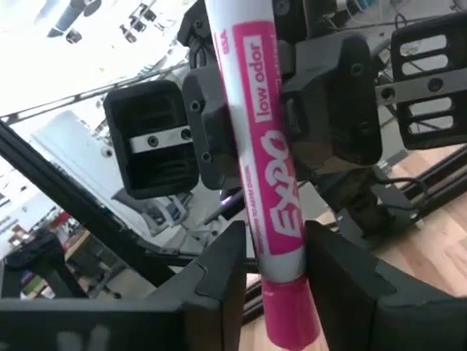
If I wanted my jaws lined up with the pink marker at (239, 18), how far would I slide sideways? 0.5 in to the left
